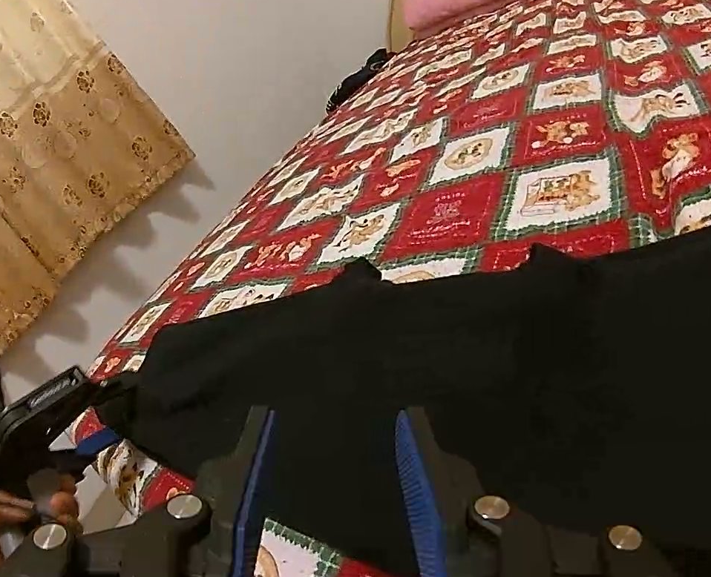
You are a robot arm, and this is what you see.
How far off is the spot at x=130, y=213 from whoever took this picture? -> I'd say 1.47 m.
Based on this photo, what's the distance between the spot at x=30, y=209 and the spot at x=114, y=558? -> They're about 1.47 m apart.
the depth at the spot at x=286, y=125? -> Estimated at 2.03 m.
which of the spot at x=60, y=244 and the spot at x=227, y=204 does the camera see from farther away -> The spot at x=227, y=204 is the more distant one.
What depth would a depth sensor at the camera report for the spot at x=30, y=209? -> Around 1.14 m.
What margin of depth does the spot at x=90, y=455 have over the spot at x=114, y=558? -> My estimate is 0.28 m.
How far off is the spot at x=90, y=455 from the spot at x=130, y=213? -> Straight line: 1.33 m.
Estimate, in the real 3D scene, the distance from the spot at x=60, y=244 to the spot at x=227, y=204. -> Roughly 0.72 m.
